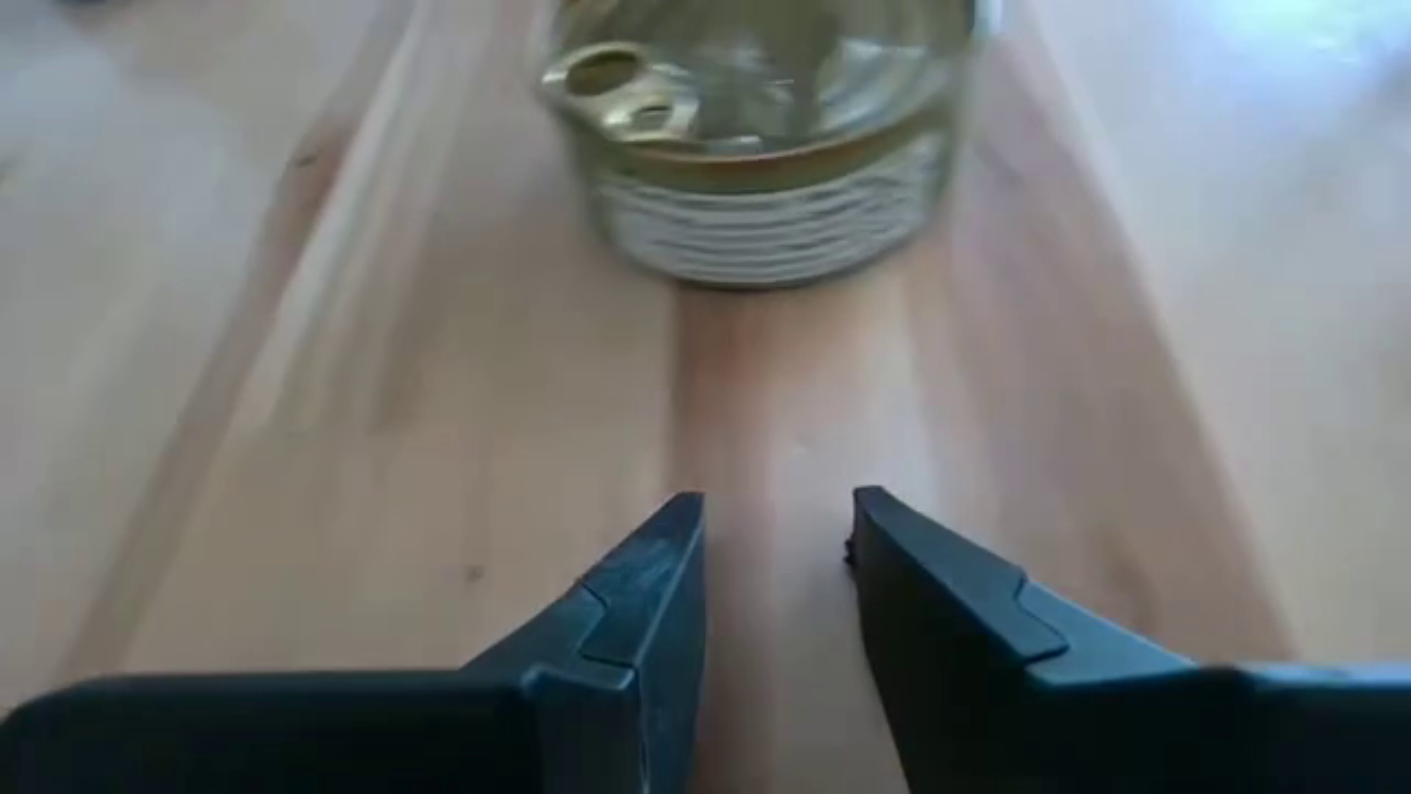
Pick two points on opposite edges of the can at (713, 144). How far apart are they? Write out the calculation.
Physical span ≈ 6.9 cm
Edges: (567, 144), (957, 144)
Span in the image = 957 - 567 = 390 px
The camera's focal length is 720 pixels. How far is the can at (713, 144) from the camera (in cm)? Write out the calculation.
Depth = focal length * physical span / span in the image = 720 * 6.9 / 390 = 12.7 cm
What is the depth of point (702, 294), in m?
0.14
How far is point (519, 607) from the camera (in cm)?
10.7
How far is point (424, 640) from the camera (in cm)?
10.6
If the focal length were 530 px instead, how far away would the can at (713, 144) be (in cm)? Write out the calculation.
Depth = focal length * physical span / span in the image = 530 * 6.9 / 390 = 9.4 cm
